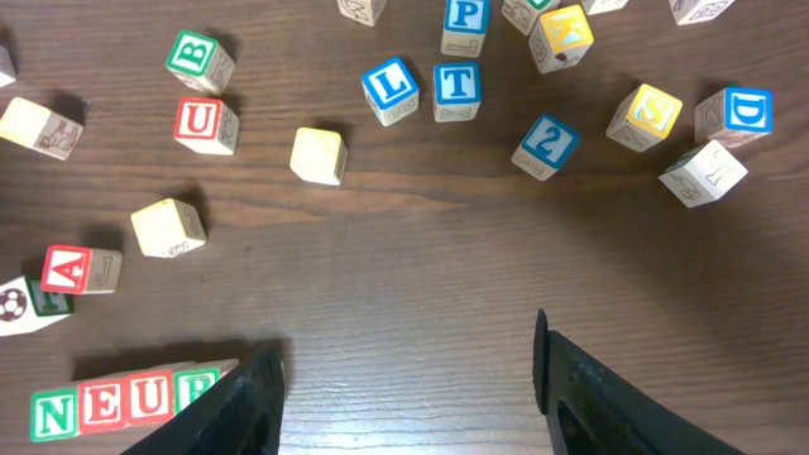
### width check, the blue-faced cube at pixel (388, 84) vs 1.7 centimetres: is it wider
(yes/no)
yes

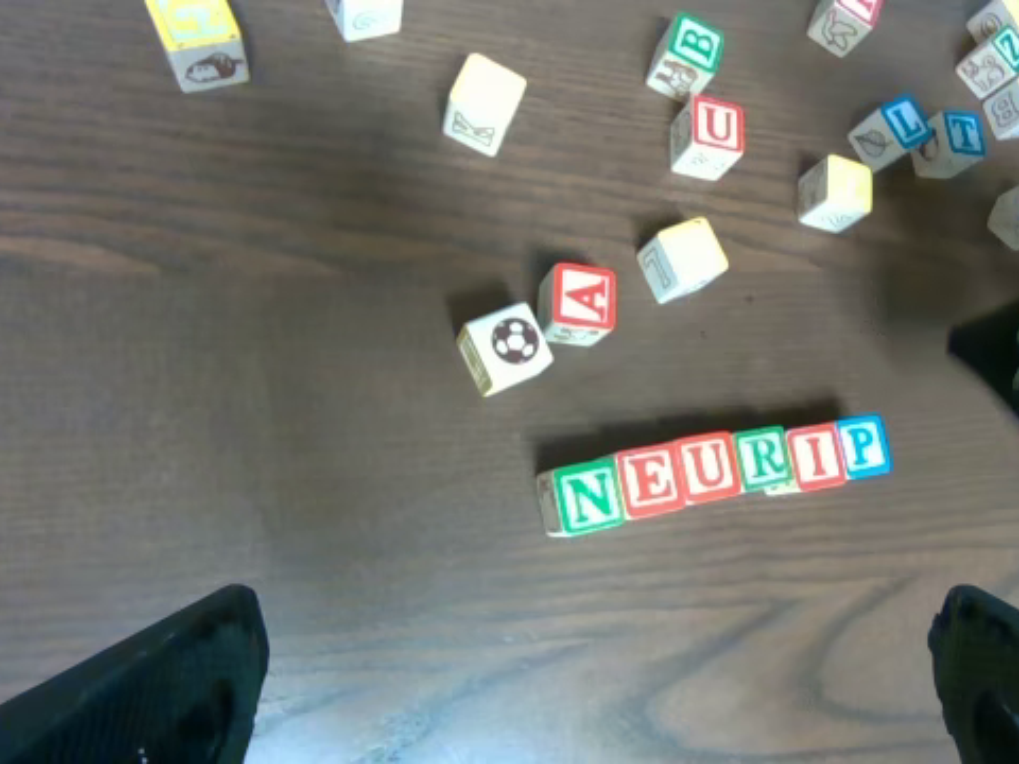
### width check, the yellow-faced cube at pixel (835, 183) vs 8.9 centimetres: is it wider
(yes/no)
no

